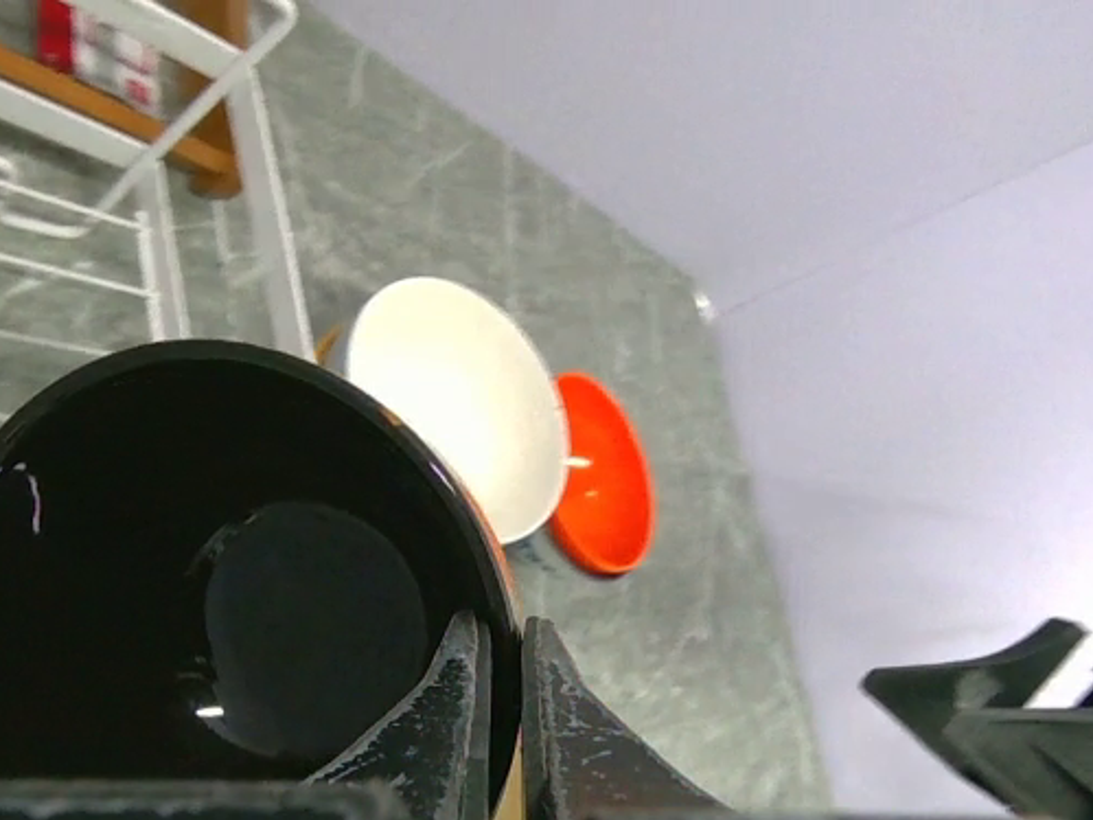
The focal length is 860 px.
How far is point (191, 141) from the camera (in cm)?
35.7
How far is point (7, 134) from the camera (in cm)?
32.4
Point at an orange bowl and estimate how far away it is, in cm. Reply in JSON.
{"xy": [603, 520], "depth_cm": 50.5}
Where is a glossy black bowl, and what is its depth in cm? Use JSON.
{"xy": [204, 560], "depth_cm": 19.6}
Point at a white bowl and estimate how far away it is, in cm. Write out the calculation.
Position in the image: (428, 349)
Edges: (374, 296), (563, 488)
Size in pixels = √((563 − 374)² + (488 − 296)²) = 269 px
True size ≈ 11.6 cm
Depth = focal length × true size ÷ size in pixels = 860 × 11.6 ÷ 269 = 37.1 cm
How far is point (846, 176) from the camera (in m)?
0.762
